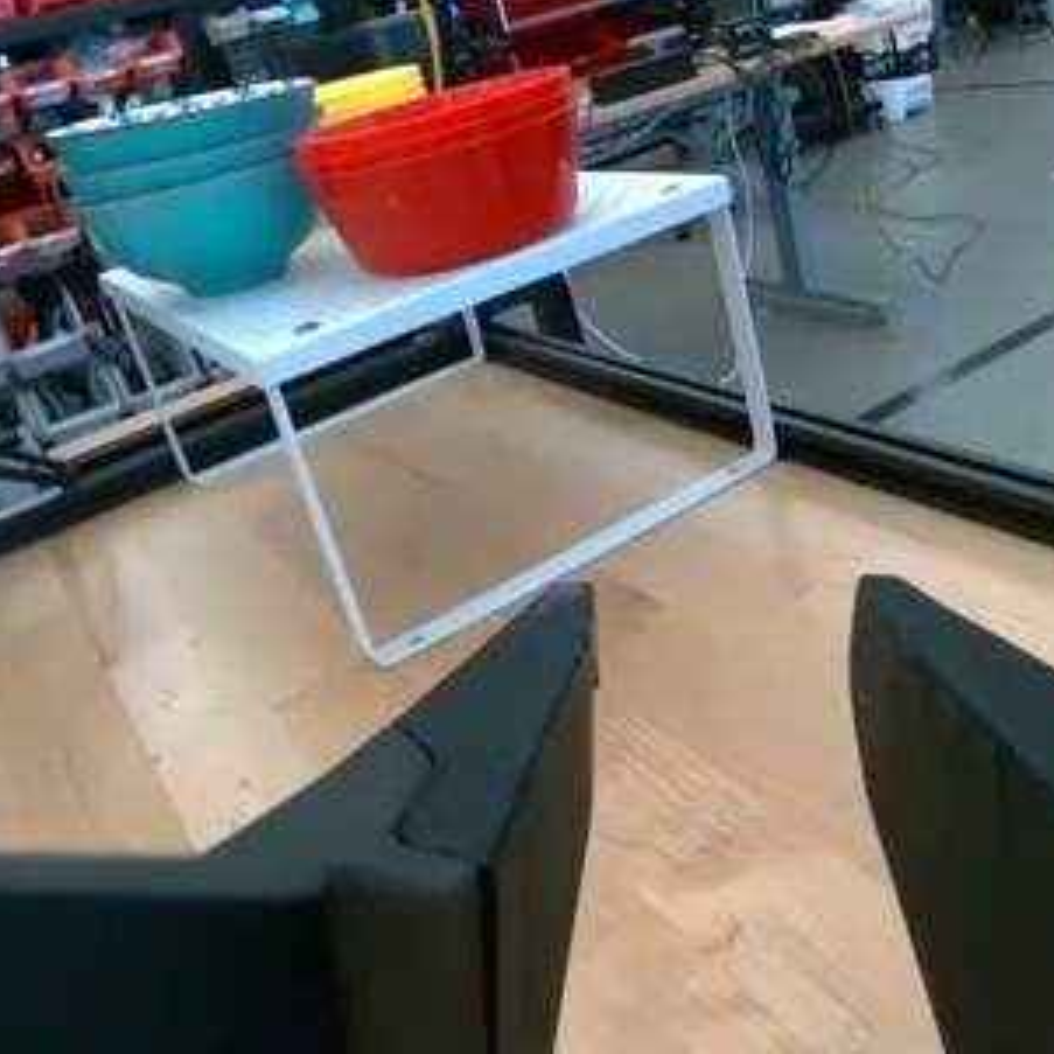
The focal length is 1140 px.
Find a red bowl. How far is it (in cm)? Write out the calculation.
Position in the image: (432, 211)
Edges: (338, 226), (574, 174)
Span in the image = √((574 - 338)² + (226 - 174)²) = 242 px
True span ≈ 9.6 cm
Distance = focal length × true span / span in the image = 1140 × 9.6 / 242 = 45.2 cm
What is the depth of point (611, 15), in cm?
373.4
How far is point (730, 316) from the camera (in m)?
0.515
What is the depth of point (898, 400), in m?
2.691
